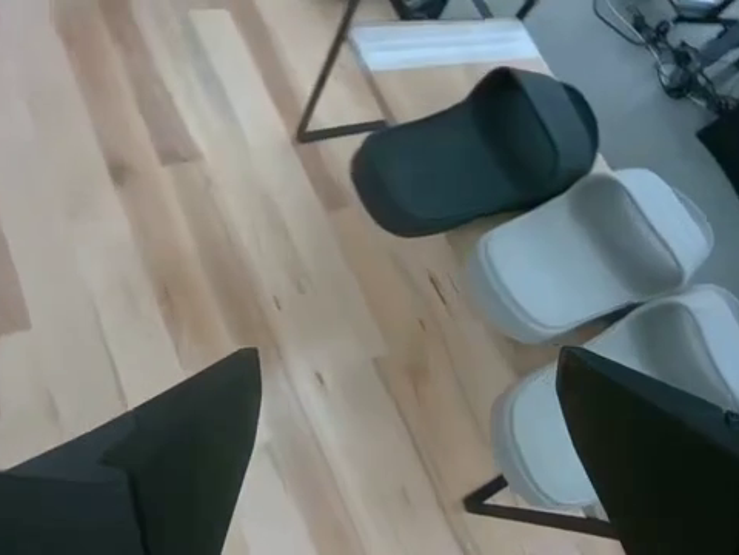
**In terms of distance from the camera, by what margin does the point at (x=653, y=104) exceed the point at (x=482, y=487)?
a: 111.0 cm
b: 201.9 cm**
b

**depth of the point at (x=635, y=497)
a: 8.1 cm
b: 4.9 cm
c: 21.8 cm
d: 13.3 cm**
a

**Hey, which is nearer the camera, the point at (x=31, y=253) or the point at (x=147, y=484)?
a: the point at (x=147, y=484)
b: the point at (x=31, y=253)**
a

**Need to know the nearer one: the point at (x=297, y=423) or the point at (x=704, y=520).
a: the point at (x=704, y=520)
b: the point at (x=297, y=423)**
a

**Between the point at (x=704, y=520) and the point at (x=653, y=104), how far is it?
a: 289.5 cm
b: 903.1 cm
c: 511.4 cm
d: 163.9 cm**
a

